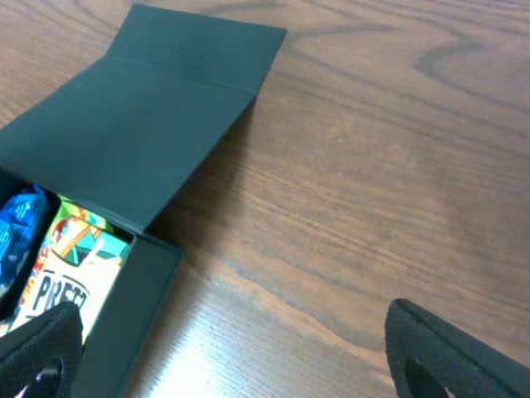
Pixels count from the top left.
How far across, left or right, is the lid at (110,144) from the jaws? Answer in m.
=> I'd say 0.105m left.
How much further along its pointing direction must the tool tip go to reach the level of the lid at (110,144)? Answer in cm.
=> Close to 23.4cm.
